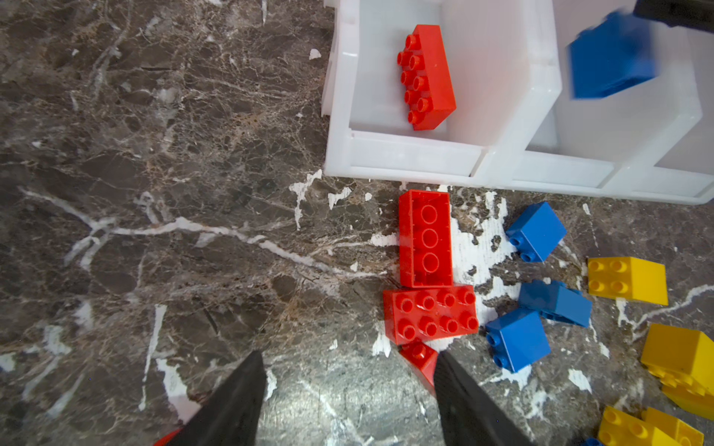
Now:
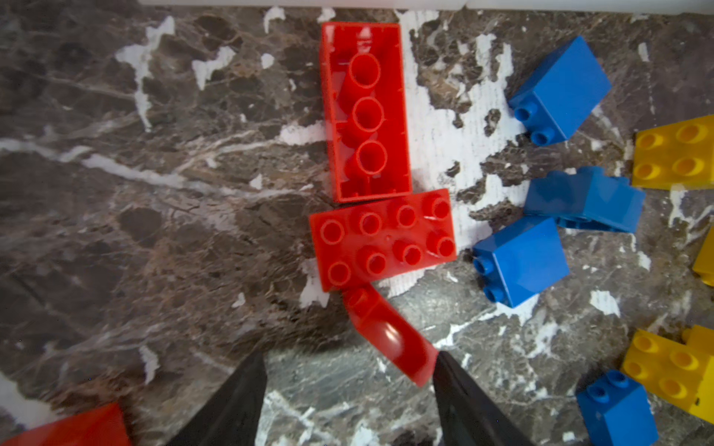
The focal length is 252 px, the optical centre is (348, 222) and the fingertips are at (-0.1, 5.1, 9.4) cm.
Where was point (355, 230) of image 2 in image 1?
[419, 305]
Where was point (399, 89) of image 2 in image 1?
[447, 226]
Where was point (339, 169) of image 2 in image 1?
[412, 267]
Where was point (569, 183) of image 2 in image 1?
[546, 288]
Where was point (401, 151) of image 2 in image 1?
[447, 261]
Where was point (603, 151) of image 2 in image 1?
[567, 268]
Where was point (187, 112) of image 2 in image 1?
[321, 221]
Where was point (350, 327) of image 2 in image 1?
[403, 375]
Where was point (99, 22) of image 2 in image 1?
[284, 170]
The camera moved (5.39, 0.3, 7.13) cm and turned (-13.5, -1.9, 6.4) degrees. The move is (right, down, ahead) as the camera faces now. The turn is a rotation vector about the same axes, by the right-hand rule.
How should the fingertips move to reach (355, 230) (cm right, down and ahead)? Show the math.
Match in image 1: (419, 305)
Lens distortion: small
With the camera's turn undone = (419, 305) rotated by (13.5, 1.9, -6.4) degrees = (430, 235)
Disparity in x = 430 - 355 = 75 px
Pixels from centre = 430 - 348 = 82 px
Depth = (focal length * move right - pixels from centre * move ahead) / disparity = (252 * 5.39 - 82 * 7.13) / 75 = (1358.28 - 584.66) / 75 = 773.62 / 75 = 10.3 cm
Right of the camera = (x - centre x) * depth / focal length = (355 - 348) * 10.3 / 252 = 0.3 cm
Down from the camera = (y - centre y) * depth / focal length = (230 - 222) * 10.3 / 252 = 0.3 cm
From the fingertips = (right, down, depth) - fingertips = (0.3, 0.3, 10.3) - (-0.1, 5.1, 9.4) = (0.4, -4.8, 0.9) cm
Between the fingers? no
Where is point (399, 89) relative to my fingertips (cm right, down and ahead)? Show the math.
Match in image 1: (447, 226)
Lens distortion: small, but non-square pixels can throw off triangulation
Estimated depth: about 10.2 cm
Right of the camera: about 2.1 cm
Down from the camera: about -5.0 cm
From the fingertips = (right, down, depth) - fingertips = (2.1, -5.0, 10.2) - (-0.1, 5.1, 9.4) = (2.2, -10.1, 0.8) cm
Between the fingers? no
